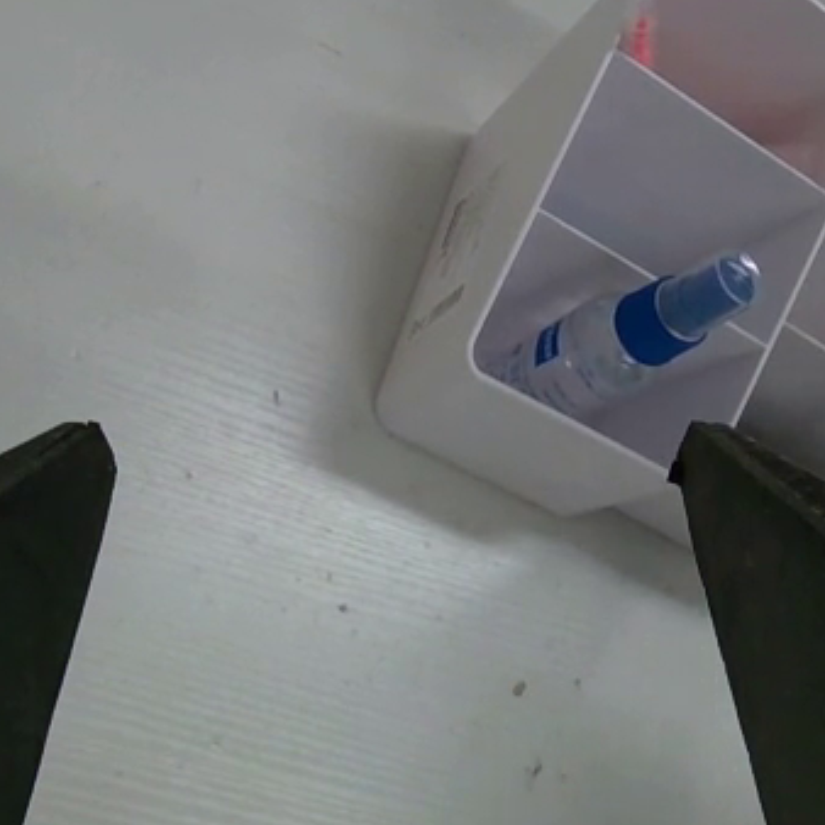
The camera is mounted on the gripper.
the blue cap side relative to gripper (left/right)	Right
forward TCP travel left to the blue cap	8.8 cm
